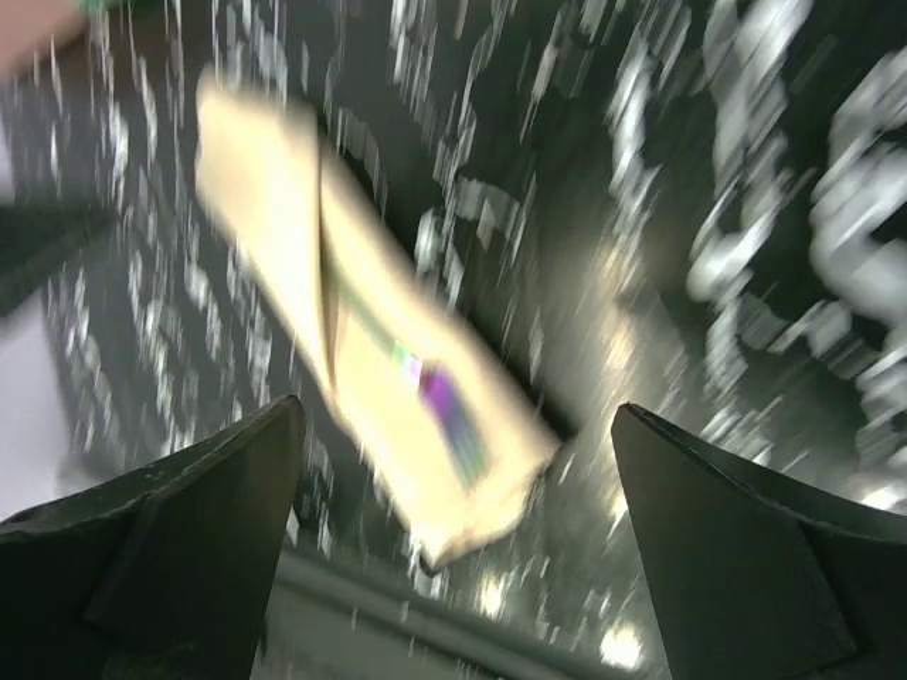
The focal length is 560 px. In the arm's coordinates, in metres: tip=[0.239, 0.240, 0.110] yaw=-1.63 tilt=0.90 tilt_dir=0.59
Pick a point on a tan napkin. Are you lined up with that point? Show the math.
Tan napkin: pixel (275, 187)
Going straight down, the gripper lands at: (602, 355)
Error right in the image ≈ -0.165 m
Error up in the image ≈ 0.073 m
Image right, in the arm's axes = (cos(yaw), sin(yaw)) = (cos(-1.63), sin(-1.63)) = (-0.059, -0.998)
Image up, in the arm's axes = (-sin(yaw), cos(yaw)) = (0.998, -0.059)
Move = error right · image right + error up · image up = -0.165 · (-0.059, -0.998) + 0.073 · (0.998, -0.059) = (0.083, 0.160) m
New position = tip + move = (0.239, 0.240) + (0.083, 0.160) = (0.322, 0.400) m
Distance to move = √(0.083² + 0.160²) = 0.180 m
Lined up (within 0.02 m)? 0.180 ≥ 0.02, so no
